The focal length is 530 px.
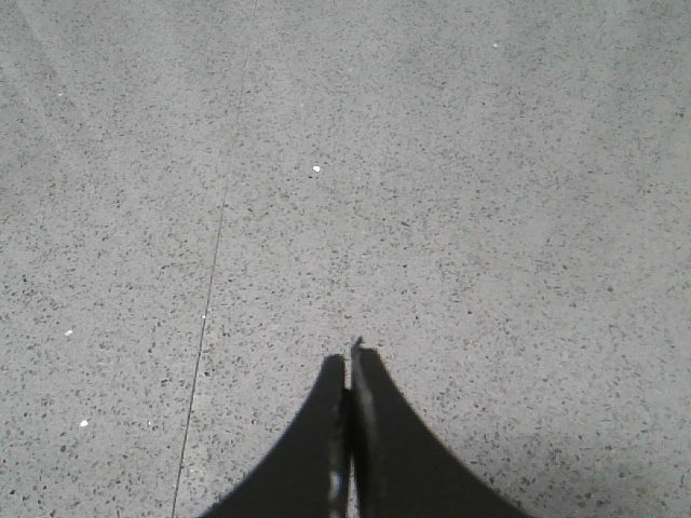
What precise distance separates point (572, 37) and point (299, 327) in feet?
1.172

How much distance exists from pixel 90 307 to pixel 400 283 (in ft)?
0.617

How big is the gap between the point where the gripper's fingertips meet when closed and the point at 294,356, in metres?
0.185

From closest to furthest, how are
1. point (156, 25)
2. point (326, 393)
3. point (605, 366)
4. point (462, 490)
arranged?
1. point (462, 490)
2. point (326, 393)
3. point (605, 366)
4. point (156, 25)

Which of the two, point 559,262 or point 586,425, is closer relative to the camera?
point 586,425

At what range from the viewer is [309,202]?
365 millimetres

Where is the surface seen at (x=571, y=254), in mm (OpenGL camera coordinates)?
(141, -5, -329)

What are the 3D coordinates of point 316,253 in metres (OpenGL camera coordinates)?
(-0.016, -0.004, -0.339)

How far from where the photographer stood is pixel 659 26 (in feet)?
1.539

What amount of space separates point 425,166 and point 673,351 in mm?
188

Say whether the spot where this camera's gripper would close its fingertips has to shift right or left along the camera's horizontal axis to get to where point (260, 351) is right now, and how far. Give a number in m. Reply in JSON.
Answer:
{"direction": "left", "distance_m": 0.049}

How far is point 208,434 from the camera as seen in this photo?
0.898ft

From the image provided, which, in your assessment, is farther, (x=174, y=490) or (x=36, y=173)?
(x=36, y=173)

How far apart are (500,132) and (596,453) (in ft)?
0.761

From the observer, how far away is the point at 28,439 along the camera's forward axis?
277 mm

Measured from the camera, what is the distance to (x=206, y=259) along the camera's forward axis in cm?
34.1

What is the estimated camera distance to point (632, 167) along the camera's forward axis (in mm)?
370

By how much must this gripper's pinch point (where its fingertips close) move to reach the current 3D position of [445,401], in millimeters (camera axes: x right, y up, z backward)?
(51, -49, -161)

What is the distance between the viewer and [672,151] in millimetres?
377

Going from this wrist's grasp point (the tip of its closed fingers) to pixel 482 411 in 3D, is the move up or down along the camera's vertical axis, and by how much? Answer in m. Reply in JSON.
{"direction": "down", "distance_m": 0.053}

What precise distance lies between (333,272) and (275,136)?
0.136 m

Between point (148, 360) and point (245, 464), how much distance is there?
83mm

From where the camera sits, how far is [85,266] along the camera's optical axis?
0.343m

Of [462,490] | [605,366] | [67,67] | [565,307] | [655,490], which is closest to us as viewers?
[462,490]

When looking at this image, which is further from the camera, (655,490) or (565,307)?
(565,307)

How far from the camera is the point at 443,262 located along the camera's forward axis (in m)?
0.330

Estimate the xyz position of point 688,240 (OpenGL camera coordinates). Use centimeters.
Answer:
(21.4, 0.4, -33.1)
